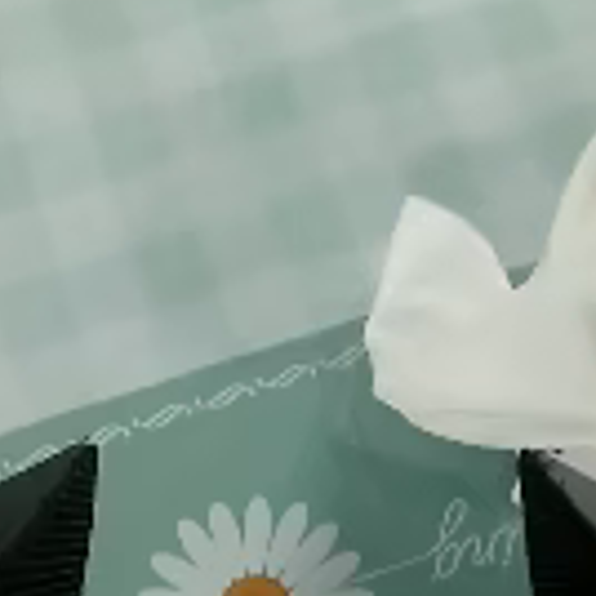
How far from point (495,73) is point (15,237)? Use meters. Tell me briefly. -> Measured point to point, point (15,237) and point (495,73) are 0.284 m apart.
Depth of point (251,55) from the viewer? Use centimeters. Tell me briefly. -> Along the camera's viewing axis, point (251,55) is 60.9 cm out.
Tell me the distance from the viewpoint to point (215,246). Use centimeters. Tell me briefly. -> In this image, the depth of point (215,246) is roughly 58.4 cm.
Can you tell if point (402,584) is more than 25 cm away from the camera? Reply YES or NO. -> YES
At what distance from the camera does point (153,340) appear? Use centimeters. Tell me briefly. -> Along the camera's viewing axis, point (153,340) is 57.2 cm out.
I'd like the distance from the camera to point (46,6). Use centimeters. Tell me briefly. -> In camera coordinates, point (46,6) has a depth of 61.2 cm.
